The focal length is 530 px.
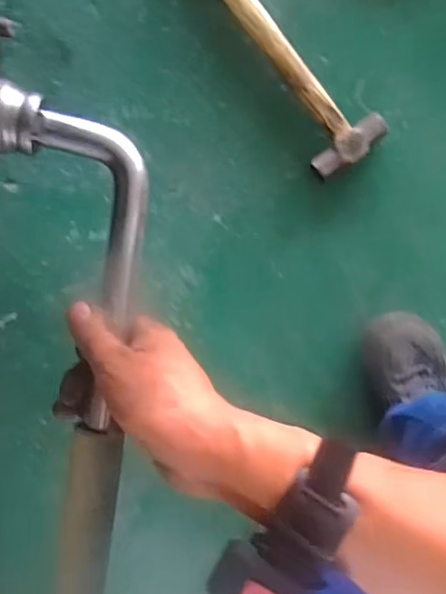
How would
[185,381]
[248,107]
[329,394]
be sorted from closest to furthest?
[185,381]
[248,107]
[329,394]

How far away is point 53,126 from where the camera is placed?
329 mm

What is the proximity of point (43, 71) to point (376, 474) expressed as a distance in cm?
61.6

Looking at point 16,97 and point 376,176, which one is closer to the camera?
point 16,97

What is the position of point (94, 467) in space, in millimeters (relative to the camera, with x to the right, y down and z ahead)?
(-82, 109, 351)

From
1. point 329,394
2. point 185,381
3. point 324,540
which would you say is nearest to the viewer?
point 324,540

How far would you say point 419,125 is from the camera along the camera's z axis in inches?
26.27

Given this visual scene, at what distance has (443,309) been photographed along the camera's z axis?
0.71m

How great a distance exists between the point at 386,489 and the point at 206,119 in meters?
0.53

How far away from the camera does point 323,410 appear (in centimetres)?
73.8

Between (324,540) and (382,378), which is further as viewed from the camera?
(382,378)

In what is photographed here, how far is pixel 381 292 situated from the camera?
27.93 inches

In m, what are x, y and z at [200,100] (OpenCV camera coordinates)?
(-0.028, -0.250, 0.668)

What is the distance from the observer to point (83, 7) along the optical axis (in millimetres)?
647

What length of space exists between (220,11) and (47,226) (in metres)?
0.35

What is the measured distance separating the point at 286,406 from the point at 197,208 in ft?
0.98

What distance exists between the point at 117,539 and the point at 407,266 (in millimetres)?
546

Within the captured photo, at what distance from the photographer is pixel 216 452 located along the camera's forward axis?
0.29 meters

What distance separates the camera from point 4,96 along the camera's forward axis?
0.32 m

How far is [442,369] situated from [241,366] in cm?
27.2

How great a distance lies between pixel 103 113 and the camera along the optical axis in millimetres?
670

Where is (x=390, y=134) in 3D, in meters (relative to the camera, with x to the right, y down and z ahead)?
(0.219, -0.213, 0.671)

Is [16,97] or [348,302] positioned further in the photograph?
[348,302]
